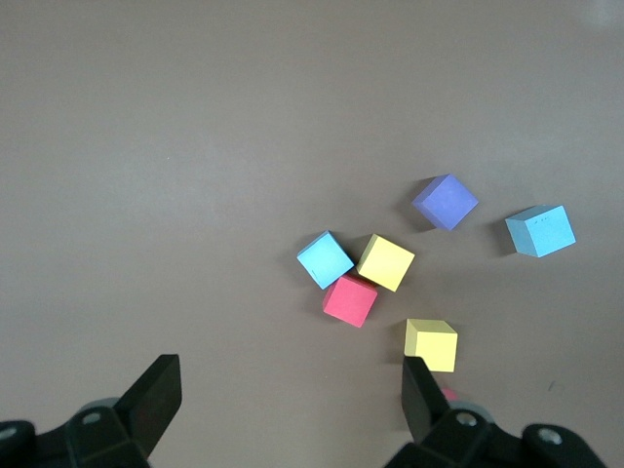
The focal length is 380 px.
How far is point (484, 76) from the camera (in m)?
0.59
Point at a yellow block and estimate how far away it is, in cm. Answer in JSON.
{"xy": [384, 262], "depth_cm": 55.4}
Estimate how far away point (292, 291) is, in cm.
62.0
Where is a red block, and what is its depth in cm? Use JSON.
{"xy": [349, 297], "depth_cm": 56.0}
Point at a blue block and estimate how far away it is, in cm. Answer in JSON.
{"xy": [324, 257], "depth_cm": 55.5}
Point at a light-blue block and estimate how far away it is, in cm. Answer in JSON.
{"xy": [540, 229], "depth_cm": 54.6}
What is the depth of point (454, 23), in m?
0.58
